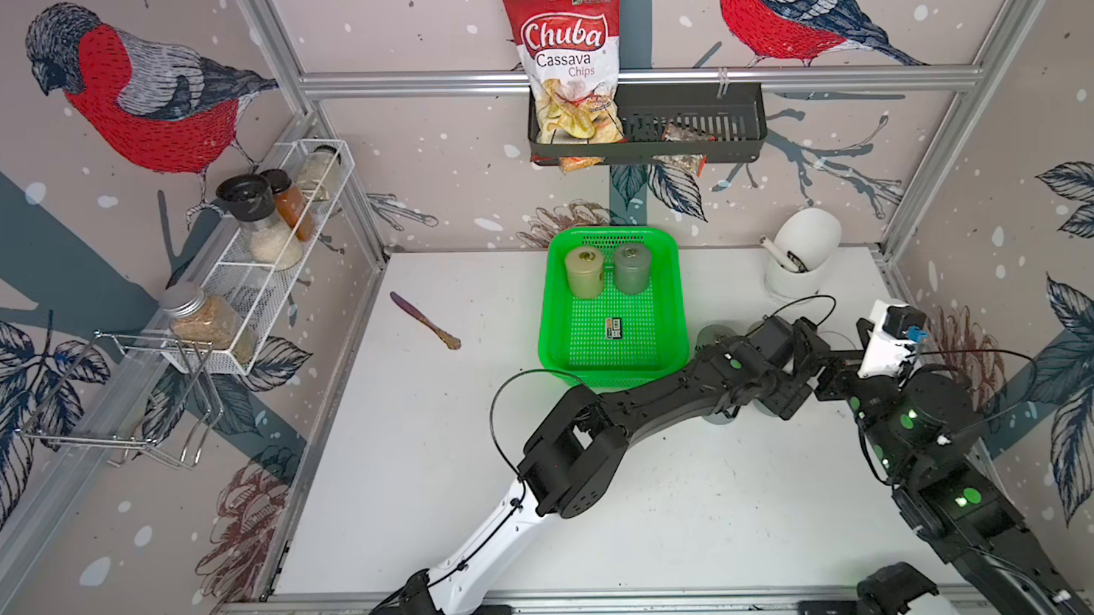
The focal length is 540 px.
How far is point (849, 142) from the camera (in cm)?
110.5
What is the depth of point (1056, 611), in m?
0.453
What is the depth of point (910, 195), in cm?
116.6
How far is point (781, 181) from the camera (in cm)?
116.8
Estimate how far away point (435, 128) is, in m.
1.066
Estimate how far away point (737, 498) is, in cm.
87.1
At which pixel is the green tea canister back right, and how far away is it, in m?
(630, 259), 1.086 m
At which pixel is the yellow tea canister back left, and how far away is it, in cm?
(585, 264), 108.5 cm
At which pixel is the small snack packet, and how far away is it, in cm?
(677, 133), 92.5 cm
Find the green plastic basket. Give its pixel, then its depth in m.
(614, 313), 1.107 m
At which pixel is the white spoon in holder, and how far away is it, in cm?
(787, 263), 106.4 cm
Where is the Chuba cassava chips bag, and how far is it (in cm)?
(572, 77), 85.1 cm
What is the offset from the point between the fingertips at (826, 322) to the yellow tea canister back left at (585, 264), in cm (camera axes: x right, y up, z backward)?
-33.4, 9.9, -37.8
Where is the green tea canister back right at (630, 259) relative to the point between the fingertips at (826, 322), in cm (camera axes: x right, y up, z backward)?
-24.2, 10.8, -37.9
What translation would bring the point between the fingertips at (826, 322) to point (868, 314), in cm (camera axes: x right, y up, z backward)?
0.7, 1.5, 9.9
